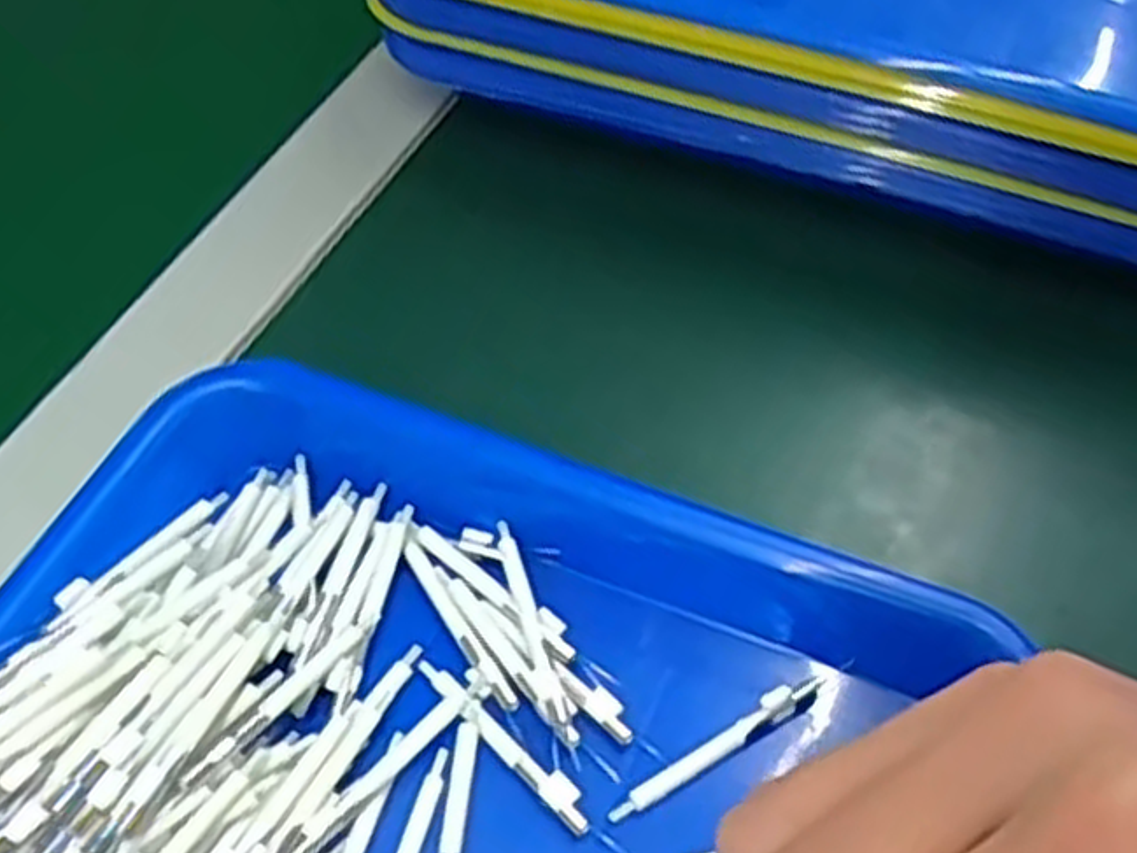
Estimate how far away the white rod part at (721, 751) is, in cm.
28.8
